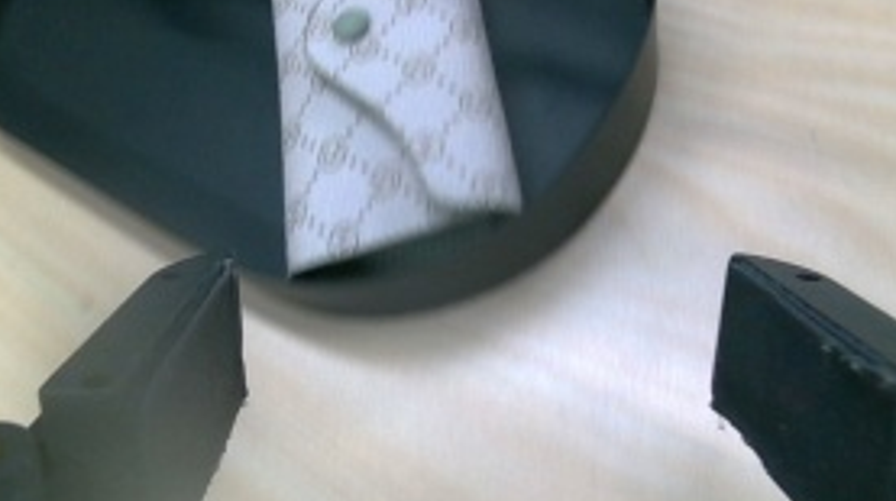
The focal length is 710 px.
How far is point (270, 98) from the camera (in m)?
0.230
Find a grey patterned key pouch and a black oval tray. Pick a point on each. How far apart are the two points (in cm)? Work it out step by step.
Grey patterned key pouch: at (389, 72), depth ≈ 19.1 cm
Black oval tray: at (173, 101), depth ≈ 24.5 cm
Difference across the image ≈ 7.8 cm
Depth difference = 24.5 - 19.1 = 5.4 cm
Total distance = √(difference across the image² + depth difference²) = √(7.8² + 5.4²) = 9.5 cm
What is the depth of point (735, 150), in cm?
17.4
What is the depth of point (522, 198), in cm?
18.6
